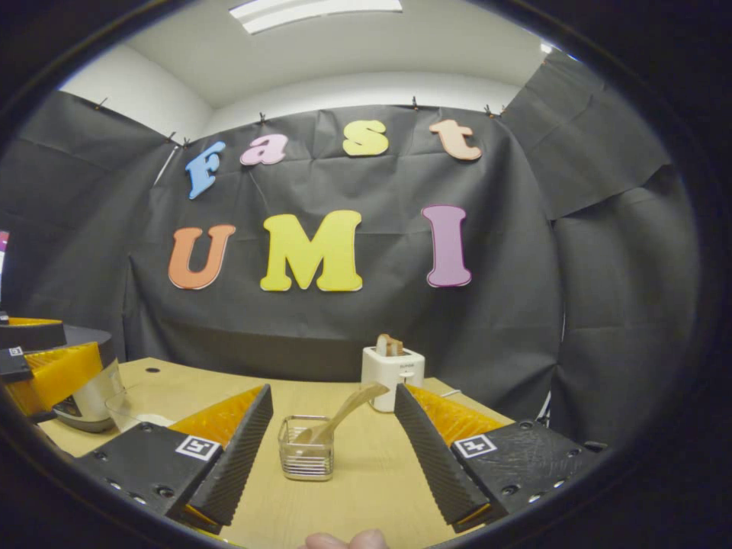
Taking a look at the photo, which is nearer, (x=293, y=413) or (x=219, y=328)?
(x=293, y=413)

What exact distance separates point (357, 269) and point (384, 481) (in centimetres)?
66.6

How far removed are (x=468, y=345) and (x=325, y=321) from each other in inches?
18.82

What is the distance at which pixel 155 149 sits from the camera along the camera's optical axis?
0.90 meters

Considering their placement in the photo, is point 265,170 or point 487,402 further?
point 265,170

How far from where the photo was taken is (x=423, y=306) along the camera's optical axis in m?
0.77

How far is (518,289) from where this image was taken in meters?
0.75

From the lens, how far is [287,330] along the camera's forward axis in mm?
773

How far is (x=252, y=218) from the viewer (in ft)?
2.90

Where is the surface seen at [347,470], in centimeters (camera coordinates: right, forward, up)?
(-1.4, 28.1, -34.9)

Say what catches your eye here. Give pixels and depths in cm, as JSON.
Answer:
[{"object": "chopstick holder", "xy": [305, 457], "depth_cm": 24.4}, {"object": "wooden spoon", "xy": [341, 415], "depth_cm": 29.0}]

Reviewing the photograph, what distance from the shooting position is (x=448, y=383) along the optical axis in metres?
0.74

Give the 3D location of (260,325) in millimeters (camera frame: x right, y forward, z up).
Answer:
(-354, 781, -194)

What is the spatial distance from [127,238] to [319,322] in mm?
1090

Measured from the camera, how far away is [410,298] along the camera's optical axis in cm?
77.5

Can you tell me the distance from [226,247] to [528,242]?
1.13 metres

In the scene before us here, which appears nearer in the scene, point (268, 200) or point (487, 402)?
point (487, 402)

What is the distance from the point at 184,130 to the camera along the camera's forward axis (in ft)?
4.02
